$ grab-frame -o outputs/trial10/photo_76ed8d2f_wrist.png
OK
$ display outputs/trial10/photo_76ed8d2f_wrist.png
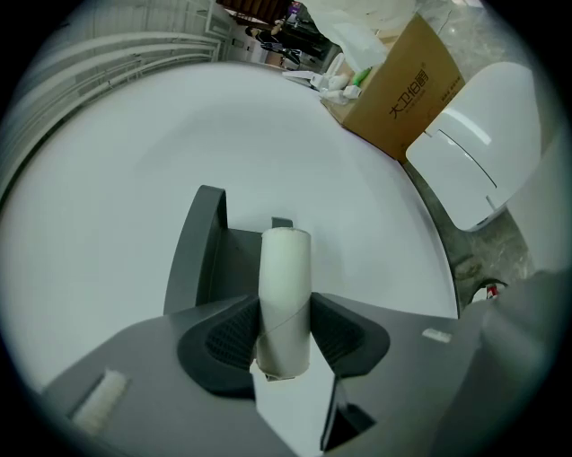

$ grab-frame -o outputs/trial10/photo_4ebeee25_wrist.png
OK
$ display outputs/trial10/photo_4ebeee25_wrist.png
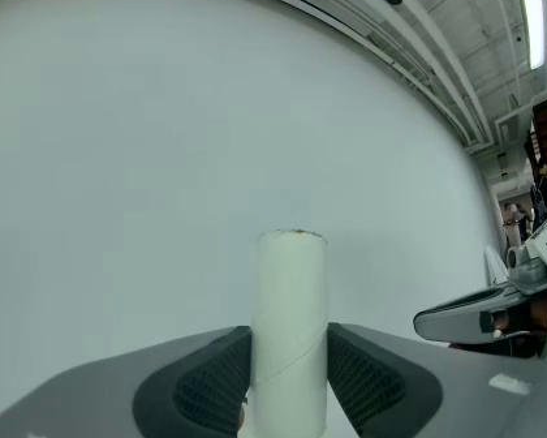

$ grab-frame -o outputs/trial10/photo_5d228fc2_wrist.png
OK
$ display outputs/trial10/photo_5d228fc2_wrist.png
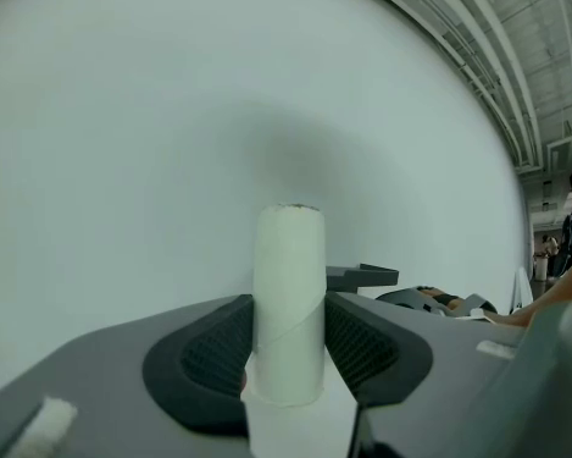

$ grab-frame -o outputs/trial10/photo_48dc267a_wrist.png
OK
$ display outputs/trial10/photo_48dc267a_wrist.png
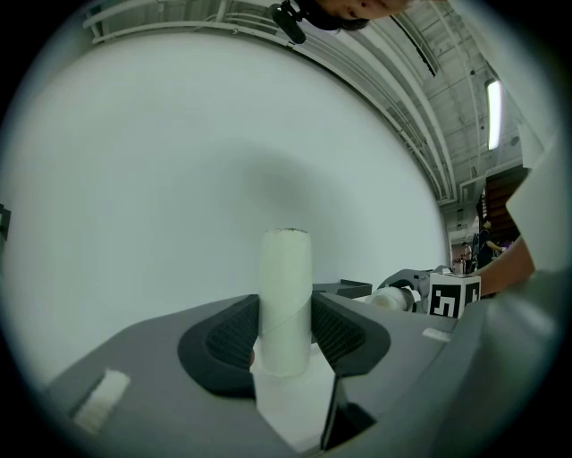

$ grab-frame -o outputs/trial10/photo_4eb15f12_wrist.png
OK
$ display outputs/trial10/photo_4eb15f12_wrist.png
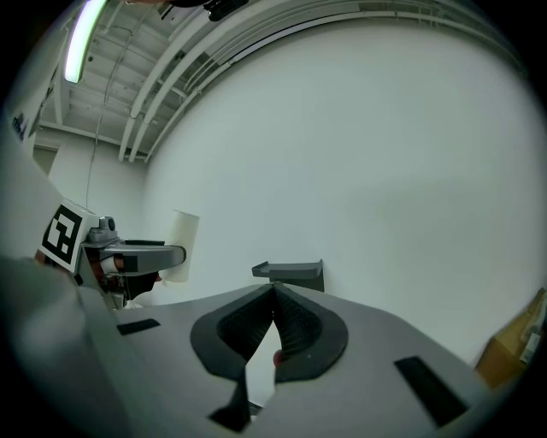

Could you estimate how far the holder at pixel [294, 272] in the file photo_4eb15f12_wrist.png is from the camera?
Roughly 28.4 cm.
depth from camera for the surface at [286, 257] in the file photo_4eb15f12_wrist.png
About 37.7 cm.
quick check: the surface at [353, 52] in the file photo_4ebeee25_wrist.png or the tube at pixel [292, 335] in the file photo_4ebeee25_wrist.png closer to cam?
the tube at pixel [292, 335] in the file photo_4ebeee25_wrist.png
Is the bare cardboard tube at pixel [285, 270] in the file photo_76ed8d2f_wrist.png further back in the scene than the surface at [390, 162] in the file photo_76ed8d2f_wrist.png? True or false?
False
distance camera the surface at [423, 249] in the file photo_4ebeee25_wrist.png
The surface at [423, 249] in the file photo_4ebeee25_wrist.png sits about 69.6 cm away.
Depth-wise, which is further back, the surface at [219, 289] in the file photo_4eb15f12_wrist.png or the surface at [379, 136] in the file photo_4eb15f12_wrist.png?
The surface at [219, 289] in the file photo_4eb15f12_wrist.png sits farther back.
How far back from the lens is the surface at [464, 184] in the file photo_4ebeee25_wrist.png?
Roughly 142.5 cm from the viewpoint.
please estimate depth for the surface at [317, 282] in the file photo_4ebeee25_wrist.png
Around 10.5 cm.
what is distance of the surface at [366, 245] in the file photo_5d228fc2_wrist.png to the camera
Somewhere near 33.5 cm.
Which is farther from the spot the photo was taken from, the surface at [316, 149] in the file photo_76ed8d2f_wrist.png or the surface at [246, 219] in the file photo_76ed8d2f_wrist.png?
The surface at [316, 149] in the file photo_76ed8d2f_wrist.png.
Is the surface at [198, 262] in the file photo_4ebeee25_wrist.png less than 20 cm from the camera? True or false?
False
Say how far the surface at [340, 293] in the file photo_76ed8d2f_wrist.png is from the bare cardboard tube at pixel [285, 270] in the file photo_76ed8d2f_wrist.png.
Just about 16.2 cm.
